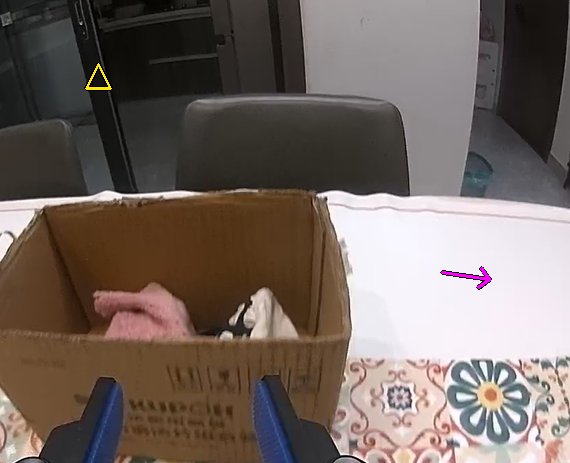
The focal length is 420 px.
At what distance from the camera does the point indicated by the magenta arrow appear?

I'd estimate 46.3 cm.

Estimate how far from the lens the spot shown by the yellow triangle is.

Roughly 139.7 cm.

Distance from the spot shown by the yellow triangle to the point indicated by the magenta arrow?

Estimated: 146.0 cm.

